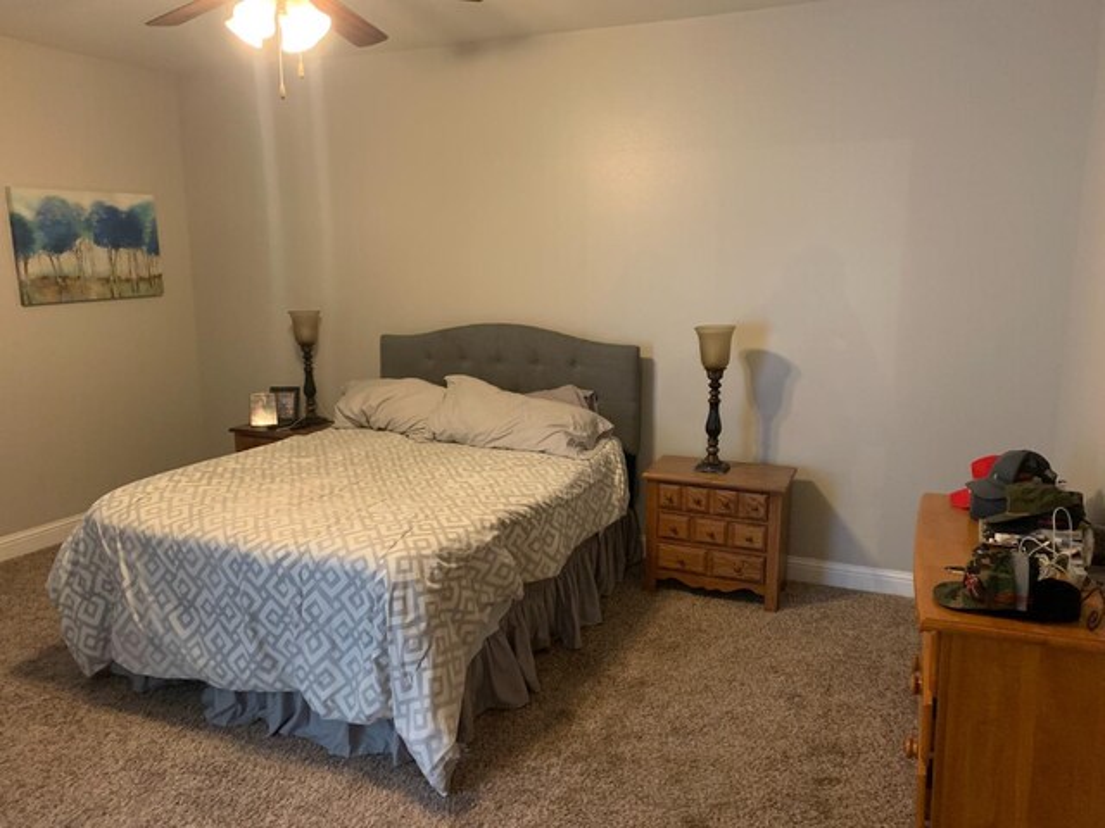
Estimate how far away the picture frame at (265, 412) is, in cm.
441.0
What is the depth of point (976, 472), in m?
2.627
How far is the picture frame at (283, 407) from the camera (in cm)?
452.0
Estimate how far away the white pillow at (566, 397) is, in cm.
382.8
